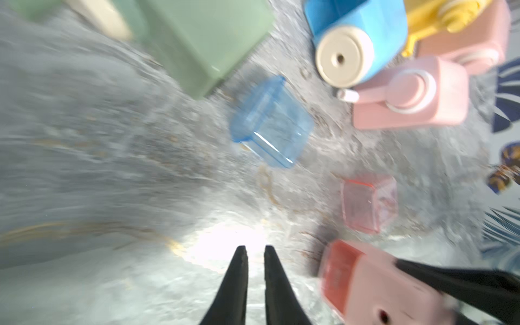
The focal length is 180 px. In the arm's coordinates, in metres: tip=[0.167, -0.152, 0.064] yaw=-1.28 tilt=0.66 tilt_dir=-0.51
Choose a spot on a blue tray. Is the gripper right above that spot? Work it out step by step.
Blue tray: at (271, 123)
Where the gripper would land: (221, 220)
Gap right in the image ~ 0.030 m
Gap up in the image ~ 0.070 m
Image right, in the arm's axes = (cos(yaw), sin(yaw)) = (cos(-1.28), sin(-1.28)) = (0.287, -0.958)
Image up, in the arm's axes = (-sin(yaw), cos(yaw)) = (0.958, 0.287)
Move = gap right * image right + gap up * image up = 0.030 * (0.287, -0.958) + 0.070 * (0.958, 0.287) = (0.076, -0.009) m
Target = tip + move = (0.167, -0.152) + (0.076, -0.009) = (0.243, -0.161) m
Distance to move = sqrt(0.076**2 + (-0.009)**2) = 0.077 m
Lined up (within 0.02 m)? 0.077 >= 0.02, so no
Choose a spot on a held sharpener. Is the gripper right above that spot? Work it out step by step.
Held sharpener: at (379, 287)
Where the gripper would land: (221, 220)
Gap right in the image ~ 0.103 m
Gap up in the image ~ -0.047 m
Image right, in the arm's axes = (cos(yaw), sin(yaw)) = (cos(-1.28), sin(-1.28)) = (0.287, -0.958)
Image up, in the arm's axes = (-sin(yaw), cos(yaw)) = (0.958, 0.287)
Move = gap right * image right + gap up * image up = 0.103 * (0.287, -0.958) + (-0.047) * (0.958, 0.287) = (-0.015, -0.112) m
Target = tip + move = (0.167, -0.152) + (-0.015, -0.112) = (0.152, -0.264) m
Distance to move = sqrt((-0.015)**2 + (-0.112)**2) = 0.113 m
Lined up (within 0.02 m)? 0.113 >= 0.02, so no
